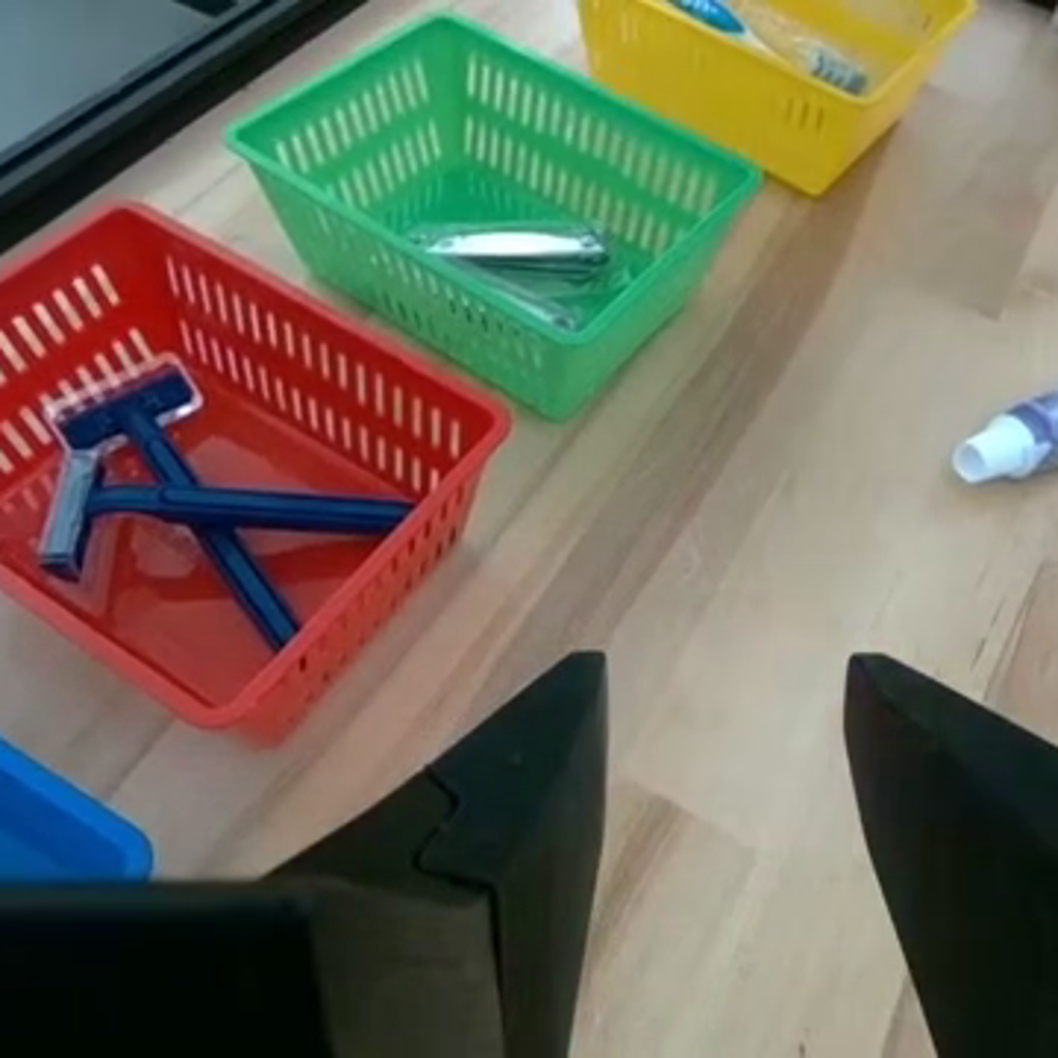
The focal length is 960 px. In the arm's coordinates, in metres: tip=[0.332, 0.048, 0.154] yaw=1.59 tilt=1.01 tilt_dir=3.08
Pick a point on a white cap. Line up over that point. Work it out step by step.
White cap: pixel (1000, 454)
Going straight down, the gripper lands at: (611, 1002)
Error right in the image: about 0.127 m
Error up in the image: about 0.169 m
Image right, in the arm's axes = (cos(yaw), sin(yaw)) = (cos(1.59), sin(1.59)) = (-0.019, 1.000)
Image up, in the arm's axes = (-sin(yaw), cos(yaw)) = (-1.000, -0.019)
Move = error right * image right + error up * image up = 0.127 * (-0.019, 1.000) + 0.169 * (-1.000, -0.019) = (-0.171, 0.124) m
New position = tip + move = (0.332, 0.048) + (-0.171, 0.124) = (0.161, 0.172) m
Distance to move = sqrt((-0.171)^2 + 0.124^2) = 0.211 m
Already lined up (within 0.02 m)? 0.211 >= 0.02, so no
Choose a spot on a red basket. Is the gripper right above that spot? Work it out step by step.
Red basket: pixel (333, 415)
Going straight down, the gripper lands at: (611, 1002)
Error right in the image: about -0.094 m
Error up in the image: about 0.161 m
Image right, in the arm's axes = (cos(yaw), sin(yaw)) = (cos(1.59), sin(1.59)) = (-0.019, 1.000)
Image up, in the arm's axes = (-sin(yaw), cos(yaw)) = (-1.000, -0.019)
Move = error right * image right + error up * image up = -0.094 * (-0.019, 1.000) + 0.161 * (-1.000, -0.019) = (-0.159, -0.097) m
New position = tip + move = (0.332, 0.048) + (-0.159, -0.097) = (0.173, -0.049) m
Distance to move = sqrt((-0.159)^2 + (-0.097)^2) = 0.186 m
Lined up (within 0.02 m)? 0.186 >= 0.02, so no
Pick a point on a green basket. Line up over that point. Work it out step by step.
Green basket: pixel (445, 133)
Going straight down, the gripper lands at: (611, 1002)
Error right in the image: about -0.078 m
Error up in the image: about 0.319 m
Image right, in the arm's axes = (cos(yaw), sin(yaw)) = (cos(1.59), sin(1.59)) = (-0.019, 1.000)
Image up, in the arm's axes = (-sin(yaw), cos(yaw)) = (-1.000, -0.019)
Move = error right * image right + error up * image up = -0.078 * (-0.019, 1.000) + 0.319 * (-1.000, -0.019) = (-0.318, -0.084) m
New position = tip + move = (0.332, 0.048) + (-0.318, -0.084) = (0.014, -0.036) m
Distance to move = sqrt((-0.318)^2 + (-0.084)^2) = 0.329 m
Already lined up (within 0.02 m)? 0.329 >= 0.02, so no
